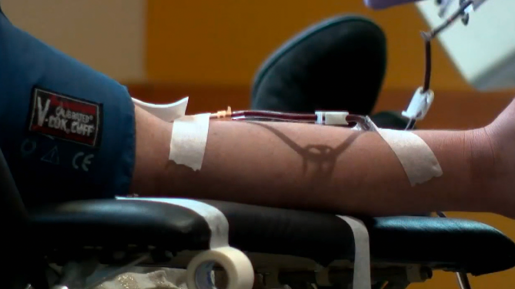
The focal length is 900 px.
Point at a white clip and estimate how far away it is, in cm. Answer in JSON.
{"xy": [331, 117], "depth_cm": 72.4}
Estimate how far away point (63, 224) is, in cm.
56.8
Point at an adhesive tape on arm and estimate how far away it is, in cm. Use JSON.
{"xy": [412, 155], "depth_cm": 72.0}
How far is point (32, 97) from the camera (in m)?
0.64
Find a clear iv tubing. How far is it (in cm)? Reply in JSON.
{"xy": [287, 117], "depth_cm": 74.8}
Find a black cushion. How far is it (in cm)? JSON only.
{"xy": [324, 69], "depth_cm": 93.7}
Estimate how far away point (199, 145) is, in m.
0.70
